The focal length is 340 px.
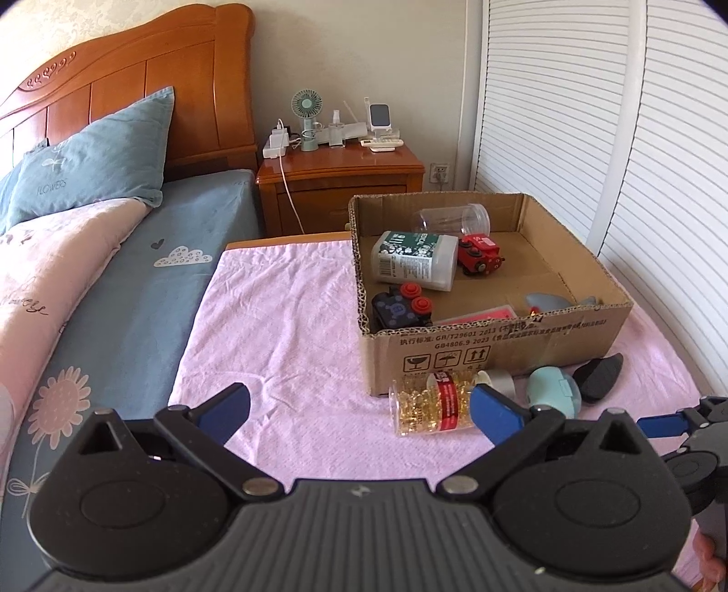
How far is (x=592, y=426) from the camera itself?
7.6 centimetres

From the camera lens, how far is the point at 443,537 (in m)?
0.04

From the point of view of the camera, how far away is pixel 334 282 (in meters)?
0.40

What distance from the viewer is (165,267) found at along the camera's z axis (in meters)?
0.59

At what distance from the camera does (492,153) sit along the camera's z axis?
43.29 inches

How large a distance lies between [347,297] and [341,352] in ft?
0.26

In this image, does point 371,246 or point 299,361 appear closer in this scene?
point 299,361

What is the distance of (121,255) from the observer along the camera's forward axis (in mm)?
626

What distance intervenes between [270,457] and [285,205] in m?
0.81

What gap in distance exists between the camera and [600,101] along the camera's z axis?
0.51 metres

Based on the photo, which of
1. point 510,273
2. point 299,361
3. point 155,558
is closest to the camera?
point 155,558

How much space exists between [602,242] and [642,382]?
1.536ft

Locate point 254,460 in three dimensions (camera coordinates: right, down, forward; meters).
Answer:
(-0.081, 0.120, 0.234)

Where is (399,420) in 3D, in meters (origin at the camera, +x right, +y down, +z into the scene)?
(0.028, 0.081, 0.231)

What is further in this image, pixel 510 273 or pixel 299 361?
pixel 510 273

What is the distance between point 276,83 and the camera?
998 millimetres

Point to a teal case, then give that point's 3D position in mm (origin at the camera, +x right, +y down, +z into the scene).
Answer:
[552,389], at (162, 70, 247)

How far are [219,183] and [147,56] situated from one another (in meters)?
0.60

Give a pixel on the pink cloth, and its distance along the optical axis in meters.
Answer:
(282, 328), 0.342 meters

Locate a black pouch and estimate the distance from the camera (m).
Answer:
(598, 375), 0.261 m
